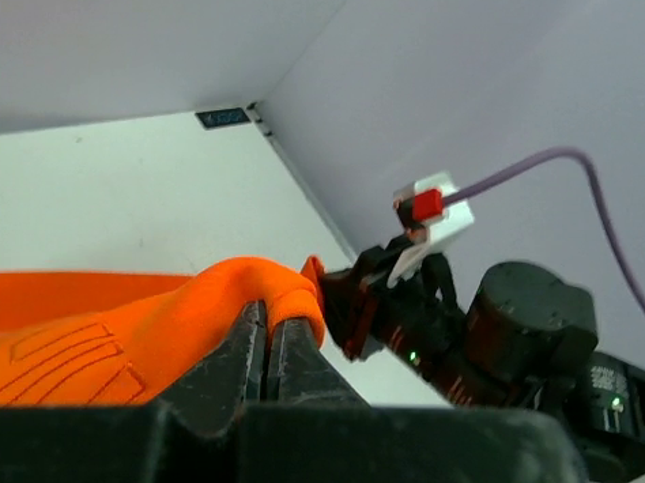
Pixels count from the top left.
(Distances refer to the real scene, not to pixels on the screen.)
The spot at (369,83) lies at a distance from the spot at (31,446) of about 0.86 metres.
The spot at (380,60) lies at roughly 0.83 metres from the camera.
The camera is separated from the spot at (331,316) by 0.47 metres.
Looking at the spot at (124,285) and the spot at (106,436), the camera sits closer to the spot at (106,436).
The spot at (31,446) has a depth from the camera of 0.03 metres.
